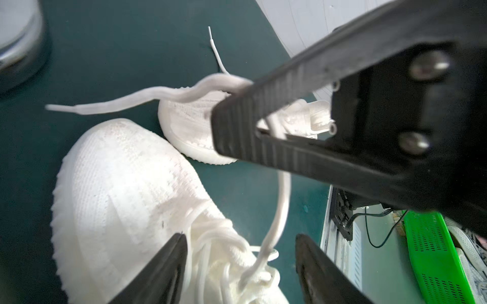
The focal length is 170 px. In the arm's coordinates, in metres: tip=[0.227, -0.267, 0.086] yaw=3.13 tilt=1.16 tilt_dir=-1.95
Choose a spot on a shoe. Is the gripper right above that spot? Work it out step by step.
Shoe: at (131, 195)
Spot straight below the gripper: (224, 245)
Gap right in the image ≈ -0.054 m
Gap up in the image ≈ 0.024 m
Image right, in the arm's axes = (cos(yaw), sin(yaw)) = (cos(3.13), sin(3.13)) = (-1.000, 0.012)
Image up, in the arm's axes = (-sin(yaw), cos(yaw)) = (-0.012, -1.000)
Move = gap right * image right + gap up * image up = -0.054 * (-1.000, 0.012) + 0.024 * (-0.012, -1.000) = (0.054, -0.025) m
Goal = tip + move = (0.227, -0.267) + (0.054, -0.025) = (0.281, -0.292) m
Distance to move = sqrt(0.054^2 + (-0.025)^2) = 0.060 m
Lined up (within 0.02 m)? 0.060 >= 0.02, so no
